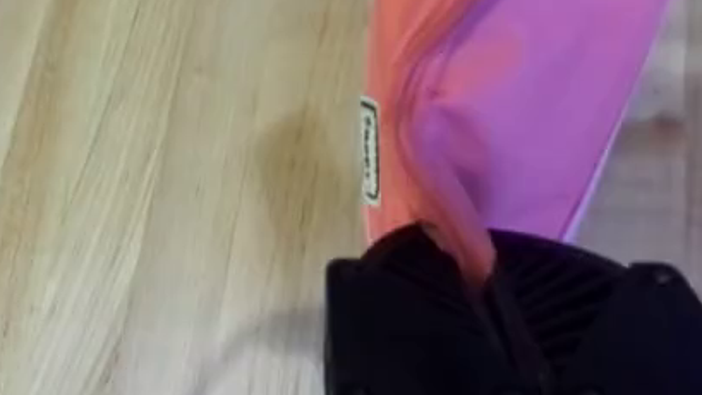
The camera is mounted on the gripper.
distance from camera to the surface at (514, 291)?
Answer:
14.6 centimetres
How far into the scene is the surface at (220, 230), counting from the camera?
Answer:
28.4 centimetres
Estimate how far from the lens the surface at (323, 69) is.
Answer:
29.6 centimetres
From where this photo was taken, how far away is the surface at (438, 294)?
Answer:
14.1 centimetres
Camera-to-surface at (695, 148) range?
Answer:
25.3 centimetres
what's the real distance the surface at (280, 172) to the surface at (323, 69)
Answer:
5.4 centimetres
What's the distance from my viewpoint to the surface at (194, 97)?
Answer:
30.6 centimetres
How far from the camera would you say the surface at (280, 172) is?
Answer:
28.6 centimetres
